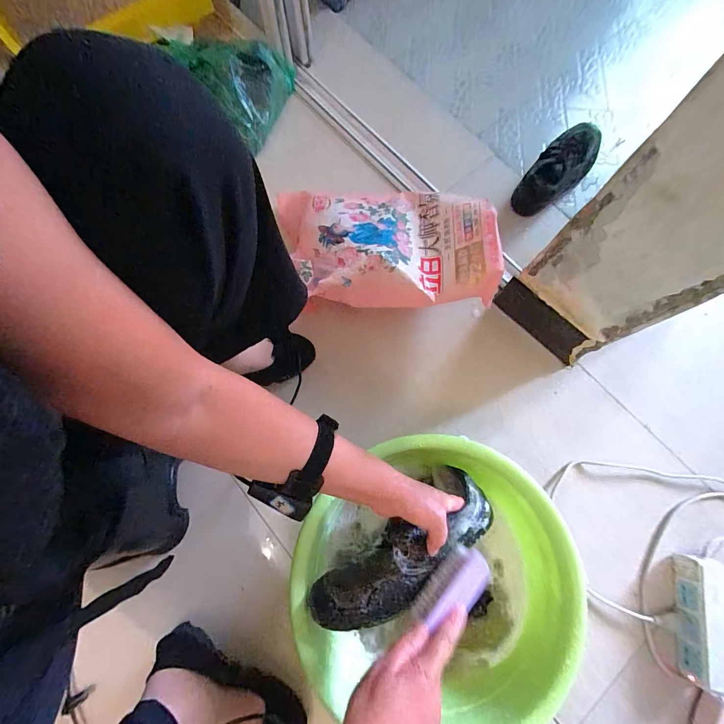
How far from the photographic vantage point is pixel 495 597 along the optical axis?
0.494 meters

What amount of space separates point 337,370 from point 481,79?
75.8 centimetres

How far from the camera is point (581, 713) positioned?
50.6 centimetres

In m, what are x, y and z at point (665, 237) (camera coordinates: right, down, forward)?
(0.327, -0.134, 0.372)

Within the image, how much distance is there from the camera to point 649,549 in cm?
55.8

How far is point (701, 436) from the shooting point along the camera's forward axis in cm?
60.6

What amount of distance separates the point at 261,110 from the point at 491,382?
0.711 metres

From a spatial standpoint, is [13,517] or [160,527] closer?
[13,517]

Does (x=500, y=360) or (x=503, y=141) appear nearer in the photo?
(x=500, y=360)

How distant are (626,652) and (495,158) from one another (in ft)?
2.997

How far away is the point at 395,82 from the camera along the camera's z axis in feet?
2.904

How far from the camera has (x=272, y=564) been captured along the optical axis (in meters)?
0.576

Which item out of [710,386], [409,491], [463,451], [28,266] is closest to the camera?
[28,266]

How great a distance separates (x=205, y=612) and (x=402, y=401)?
48.4 centimetres

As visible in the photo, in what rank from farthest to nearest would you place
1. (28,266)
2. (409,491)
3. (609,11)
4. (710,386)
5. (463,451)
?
1. (609,11)
2. (710,386)
3. (463,451)
4. (409,491)
5. (28,266)

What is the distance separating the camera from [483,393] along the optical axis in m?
0.668

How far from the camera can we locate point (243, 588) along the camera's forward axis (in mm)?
552

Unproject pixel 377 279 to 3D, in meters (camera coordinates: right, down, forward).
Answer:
(0.024, -0.130, 0.546)

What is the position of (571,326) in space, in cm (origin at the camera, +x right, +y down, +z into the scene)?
(34.2, -5.8, 56.4)

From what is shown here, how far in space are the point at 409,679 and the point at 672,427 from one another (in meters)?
0.637

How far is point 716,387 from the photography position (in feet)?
1.925

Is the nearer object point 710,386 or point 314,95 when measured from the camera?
point 710,386

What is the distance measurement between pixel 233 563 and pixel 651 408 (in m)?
0.793
